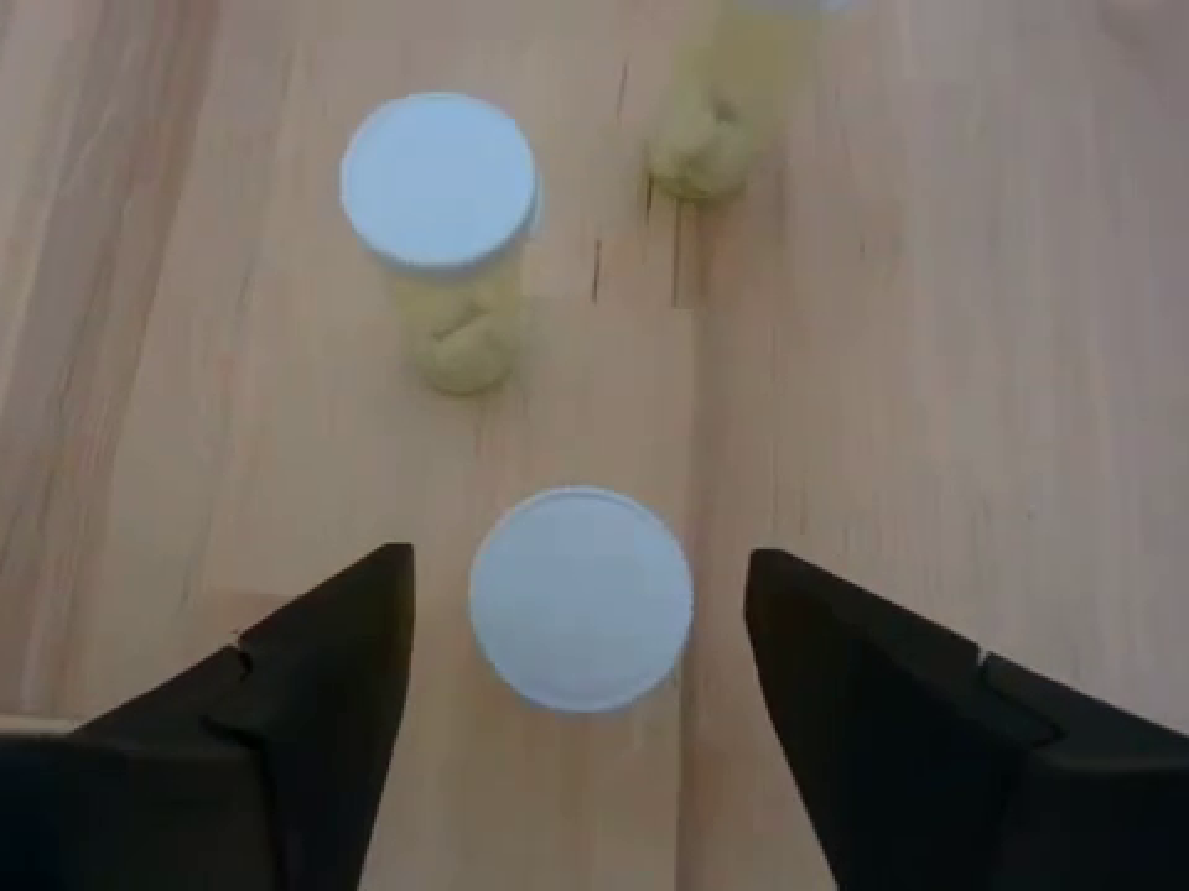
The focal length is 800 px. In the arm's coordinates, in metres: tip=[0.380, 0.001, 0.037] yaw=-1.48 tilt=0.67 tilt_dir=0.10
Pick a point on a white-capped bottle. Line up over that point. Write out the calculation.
White-capped bottle: pixel (580, 597)
Spot straight below the gripper: (594, 593)
Error right in the image ≈ -0.003 m
Error up in the image ≈ -0.003 m
Image right, in the arm's axes = (cos(yaw), sin(yaw)) = (cos(-1.48), sin(-1.48)) = (0.091, -0.996)
Image up, in the arm's axes = (-sin(yaw), cos(yaw)) = (0.996, 0.091)
Move = error right * image right + error up * image up = -0.003 * (0.091, -0.996) + (-0.003) * (0.996, 0.091) = (-0.003, 0.003) m
Goal = tip + move = (0.380, 0.001) + (-0.003, 0.003) = (0.377, 0.004) m
Length of the move = sqrt((-0.003)^2 + 0.003^2) = 0.004 m
Lined up to begin with (within 0.02 m)? 0.004 < 0.02, so yes
